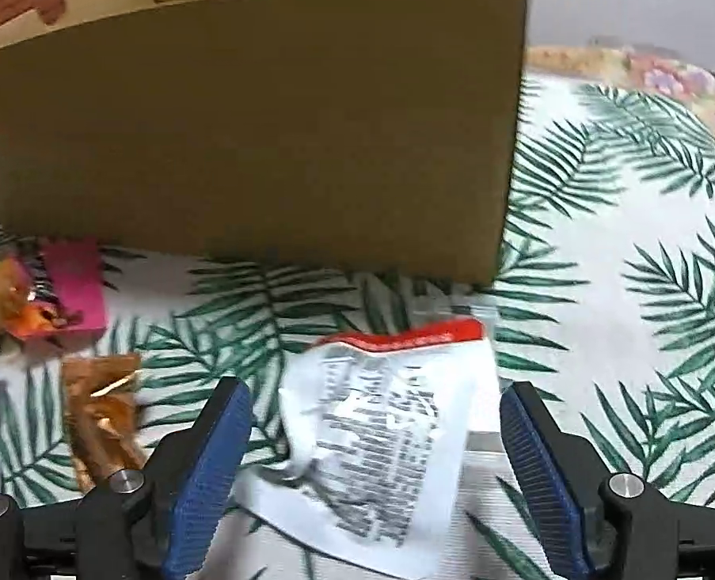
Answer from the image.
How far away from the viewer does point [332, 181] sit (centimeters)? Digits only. 17.6
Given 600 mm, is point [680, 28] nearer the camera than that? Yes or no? No.
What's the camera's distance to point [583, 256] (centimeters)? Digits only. 20.8
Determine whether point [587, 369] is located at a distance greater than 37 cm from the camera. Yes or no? No.
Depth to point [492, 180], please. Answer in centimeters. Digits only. 16.0
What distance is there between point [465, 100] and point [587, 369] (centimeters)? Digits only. 10.8
